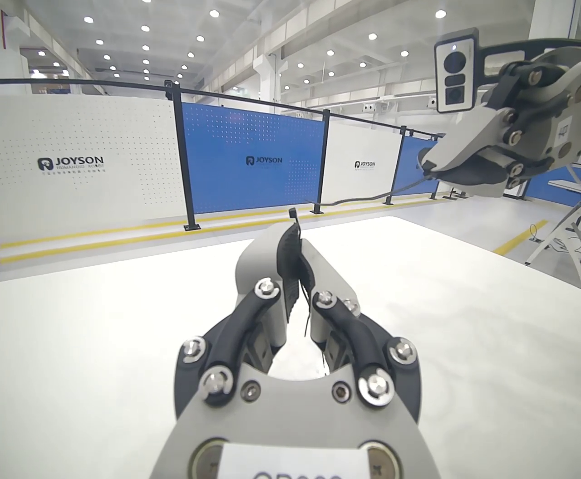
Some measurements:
[request] What's the range from the camera to the surface at 466,45?
Options: 8.2 cm | 16.5 cm | 33.0 cm
[reply] 16.5 cm
[request] Between the surface at 374,308 and the surface at 263,333, which is at greater depth?
Options: the surface at 263,333 | the surface at 374,308
[reply] the surface at 374,308
[request] So how far away from us is the surface at 445,412 in this picture?
Options: 18.8 cm | 29.7 cm
[reply] 18.8 cm
[request] Estimate depth: the surface at 137,160.
Options: 638.5 cm | 325.1 cm | 165.5 cm | 84.3 cm
[reply] 165.5 cm
[request] Depth reading at the surface at 402,11?
Options: 187.8 cm | 379.5 cm | 93.0 cm | 46.0 cm
[reply] 379.5 cm
